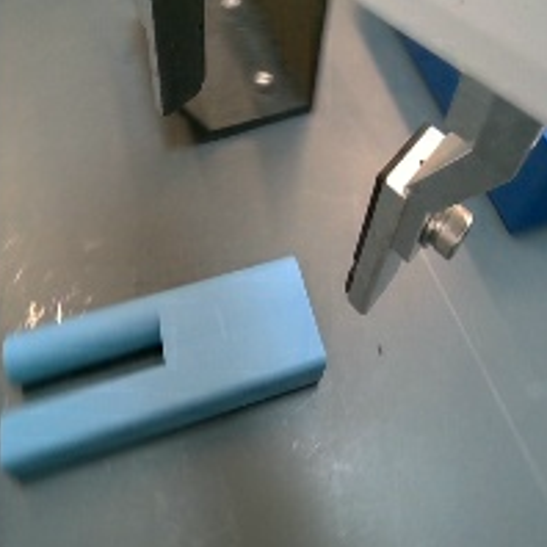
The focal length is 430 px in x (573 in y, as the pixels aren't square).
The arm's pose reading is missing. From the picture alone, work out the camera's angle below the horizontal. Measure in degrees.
56 deg.
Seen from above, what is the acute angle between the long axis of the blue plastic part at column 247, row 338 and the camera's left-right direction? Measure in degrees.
18 deg.
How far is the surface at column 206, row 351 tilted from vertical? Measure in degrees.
89 deg.
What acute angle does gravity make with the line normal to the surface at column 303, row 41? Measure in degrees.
89 deg.
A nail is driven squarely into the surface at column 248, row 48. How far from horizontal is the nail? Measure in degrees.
89 deg.
